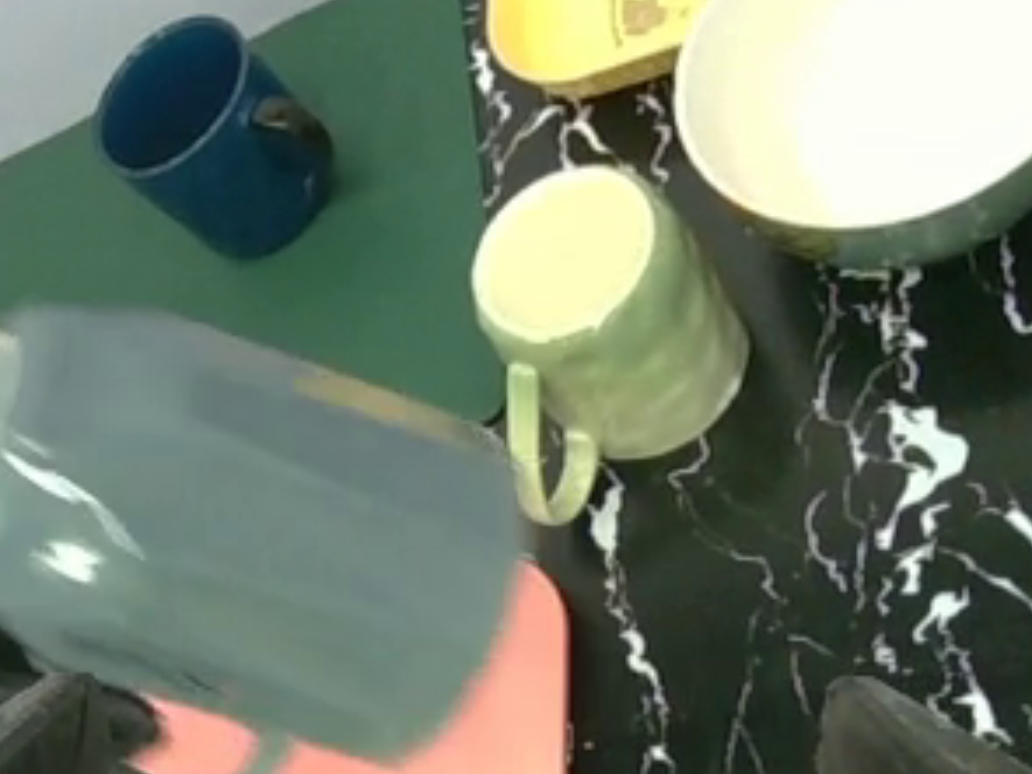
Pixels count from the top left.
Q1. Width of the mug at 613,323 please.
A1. 8 cm.

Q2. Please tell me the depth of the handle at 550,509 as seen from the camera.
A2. 54 cm.

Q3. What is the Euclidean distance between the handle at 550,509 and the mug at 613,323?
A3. 9 cm.

